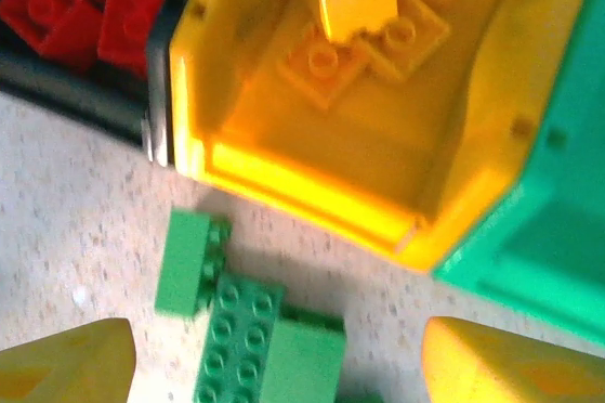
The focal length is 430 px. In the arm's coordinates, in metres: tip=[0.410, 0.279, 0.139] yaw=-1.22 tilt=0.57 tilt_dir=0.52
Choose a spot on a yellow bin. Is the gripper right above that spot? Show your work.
Yellow bin: pixel (280, 172)
Spot straight below the gripper: (303, 274)
Error right in the image ≈ -0.007 m
Error up in the image ≈ 0.046 m
Image right, in the arm's axes = (cos(yaw), sin(yaw)) = (cos(-1.22), sin(-1.22)) = (0.344, -0.939)
Image up, in the arm's axes = (-sin(yaw), cos(yaw)) = (0.939, 0.344)
Move = error right × image right + error up × image up = -0.007 × (0.344, -0.939) + 0.046 × (0.939, 0.344) = (0.041, 0.022) m
Target = tip + move = (0.410, 0.279) + (0.041, 0.022) = (0.451, 0.301) m
Length of the move = √(0.041² + 0.022²) = 0.047 m
Lined up (within 0.02 m)? 0.047 ≥ 0.02, so no
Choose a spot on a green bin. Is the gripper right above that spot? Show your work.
Green bin: pixel (562, 232)
Spot straight below the gripper: (303, 274)
Error right in the image ≈ 0.122 m
Error up in the image ≈ 0.020 m
Image right, in the arm's axes = (cos(yaw), sin(yaw)) = (cos(-1.22), sin(-1.22)) = (0.344, -0.939)
Image up, in the arm's axes = (-sin(yaw), cos(yaw)) = (0.939, 0.344)
Move = error right × image right + error up × image up = 0.122 × (0.344, -0.939) + 0.020 × (0.939, 0.344) = (0.061, -0.108) m
Target = tip + move = (0.410, 0.279) + (0.061, -0.108) = (0.471, 0.171) m
Length of the move = √(0.061² + (-0.108)²) = 0.124 m
Lined up (within 0.02 m)? 0.124 ≥ 0.02, so no
